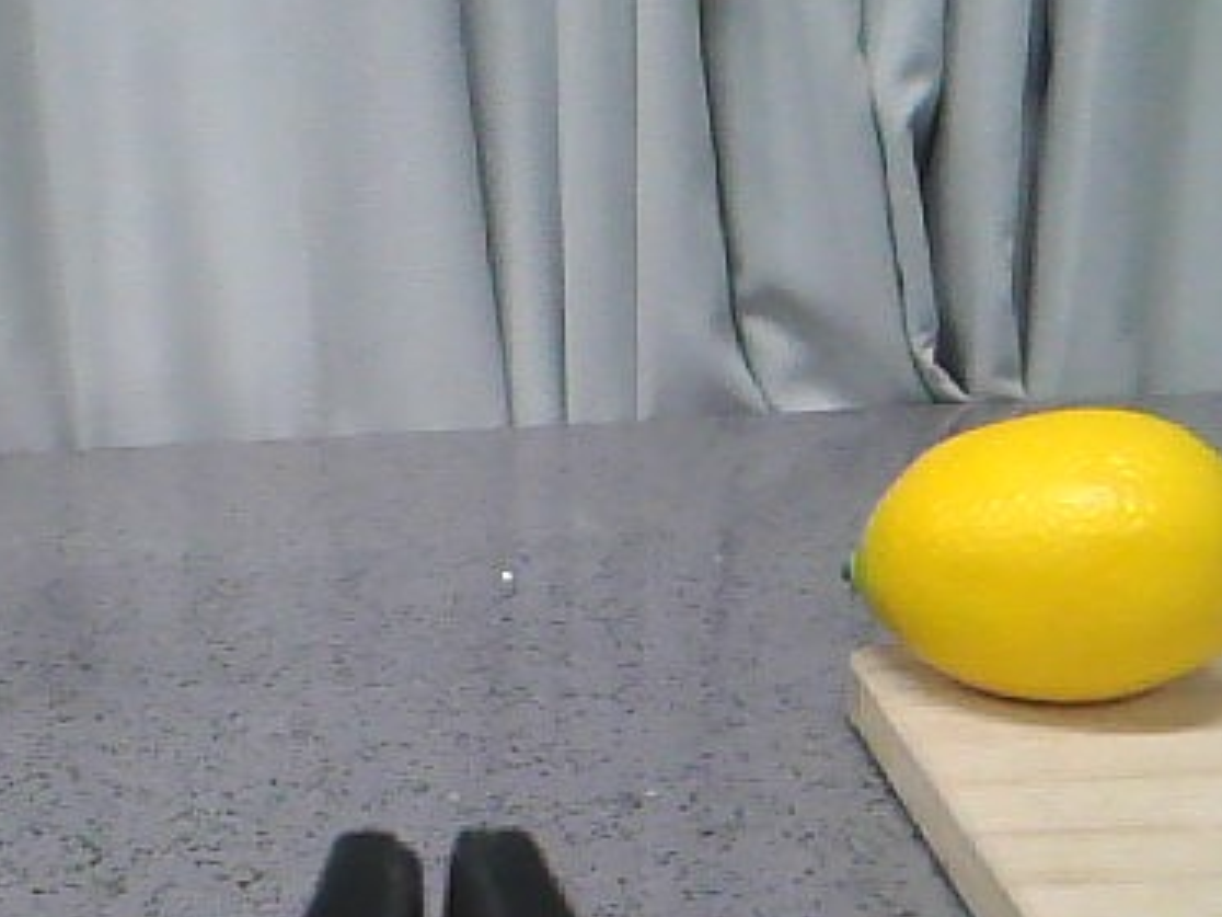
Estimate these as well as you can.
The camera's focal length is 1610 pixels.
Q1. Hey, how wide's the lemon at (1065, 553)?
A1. Approximately 7.3 centimetres.

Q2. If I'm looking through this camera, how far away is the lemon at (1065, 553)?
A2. Approximately 34.7 centimetres.

